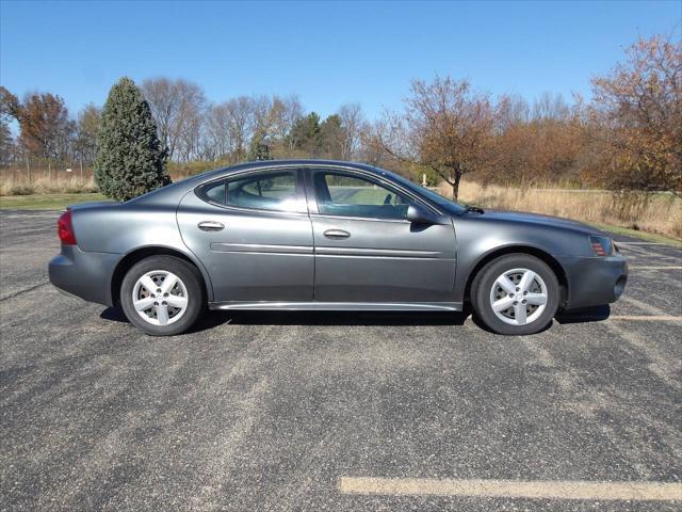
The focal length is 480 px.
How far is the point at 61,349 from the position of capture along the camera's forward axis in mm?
3916

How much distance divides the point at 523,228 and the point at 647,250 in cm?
677

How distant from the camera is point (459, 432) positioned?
8.71 ft

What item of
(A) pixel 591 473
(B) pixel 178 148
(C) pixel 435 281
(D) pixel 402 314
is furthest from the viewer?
(B) pixel 178 148

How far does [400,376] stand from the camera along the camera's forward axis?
11.1 ft

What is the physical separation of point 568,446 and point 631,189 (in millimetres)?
15492

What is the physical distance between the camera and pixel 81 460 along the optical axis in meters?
2.40

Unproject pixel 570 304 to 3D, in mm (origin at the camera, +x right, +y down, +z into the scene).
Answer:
(1987, 420, 4188)

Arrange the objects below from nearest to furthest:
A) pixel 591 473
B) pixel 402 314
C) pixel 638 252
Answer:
pixel 591 473
pixel 402 314
pixel 638 252

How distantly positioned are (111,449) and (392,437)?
57.6 inches

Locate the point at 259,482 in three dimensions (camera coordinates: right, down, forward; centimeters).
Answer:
(-38, 104, 223)

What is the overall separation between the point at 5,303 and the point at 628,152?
16.0 m

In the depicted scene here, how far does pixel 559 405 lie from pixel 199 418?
2162 millimetres

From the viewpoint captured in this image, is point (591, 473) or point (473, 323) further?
point (473, 323)

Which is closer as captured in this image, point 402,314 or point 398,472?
point 398,472

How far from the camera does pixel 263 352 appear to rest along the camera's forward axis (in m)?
3.83

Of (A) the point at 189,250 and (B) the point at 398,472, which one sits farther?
(A) the point at 189,250

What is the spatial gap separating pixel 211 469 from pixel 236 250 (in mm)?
2091

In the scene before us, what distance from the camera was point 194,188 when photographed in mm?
4273

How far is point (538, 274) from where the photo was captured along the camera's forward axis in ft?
13.5

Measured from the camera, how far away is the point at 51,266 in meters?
4.30

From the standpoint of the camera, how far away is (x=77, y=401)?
119 inches

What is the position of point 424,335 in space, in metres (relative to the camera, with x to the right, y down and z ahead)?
(0.73, 0.69, 4.23)
